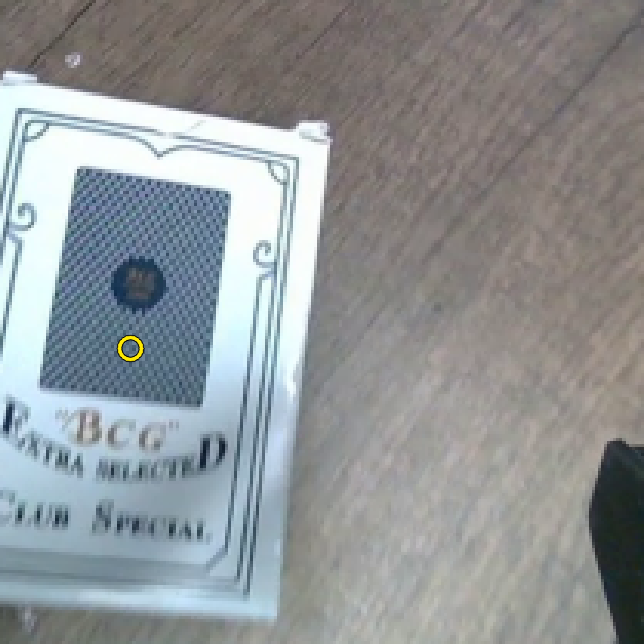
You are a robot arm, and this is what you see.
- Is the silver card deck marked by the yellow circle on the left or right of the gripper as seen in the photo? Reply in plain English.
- It's left for the silver card deck marked by the yellow circle.
